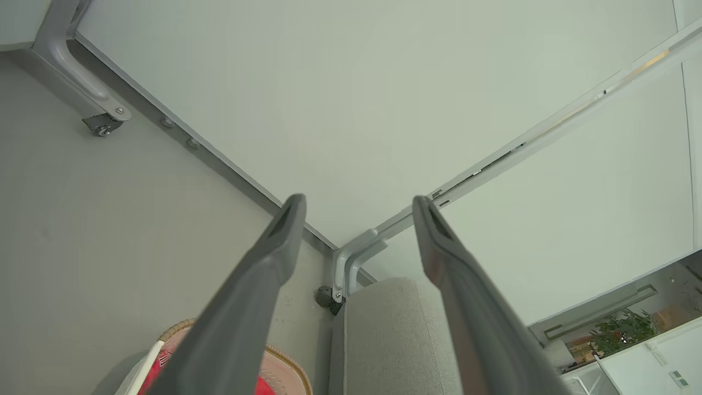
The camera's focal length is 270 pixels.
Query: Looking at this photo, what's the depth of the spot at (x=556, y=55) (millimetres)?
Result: 647
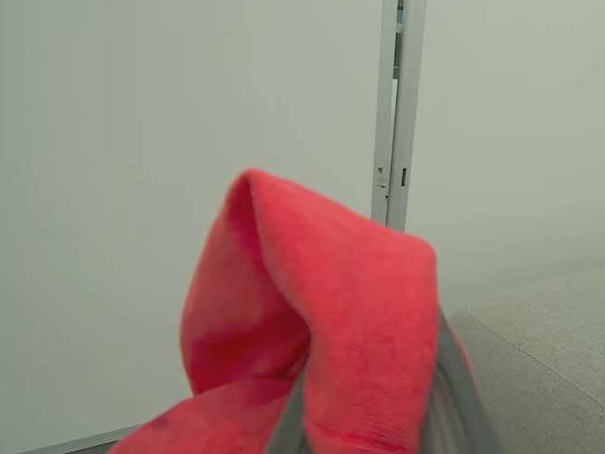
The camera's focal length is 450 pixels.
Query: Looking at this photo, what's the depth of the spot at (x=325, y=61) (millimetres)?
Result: 732
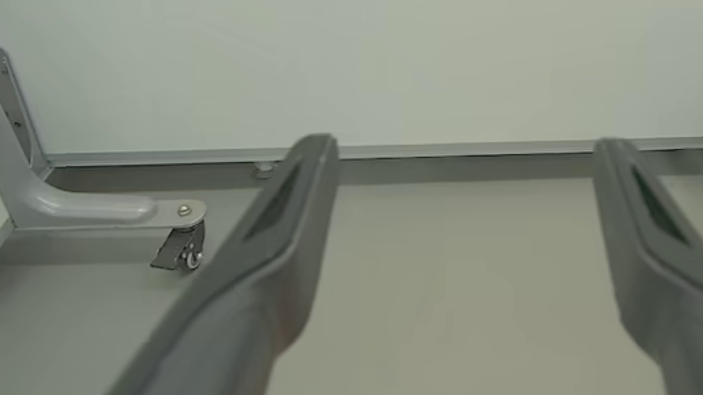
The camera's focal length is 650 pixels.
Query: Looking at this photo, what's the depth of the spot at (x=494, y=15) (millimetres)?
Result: 747
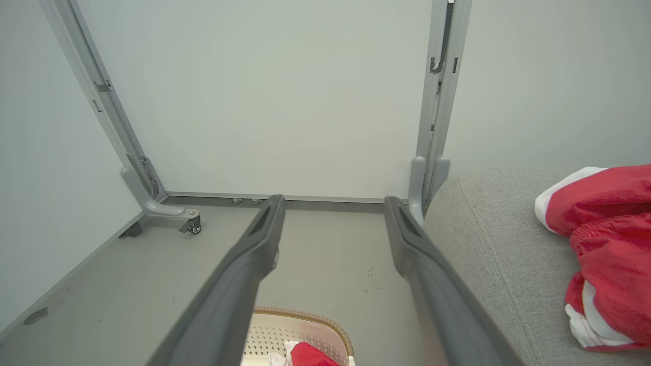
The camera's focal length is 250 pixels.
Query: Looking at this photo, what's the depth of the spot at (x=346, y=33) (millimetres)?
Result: 606
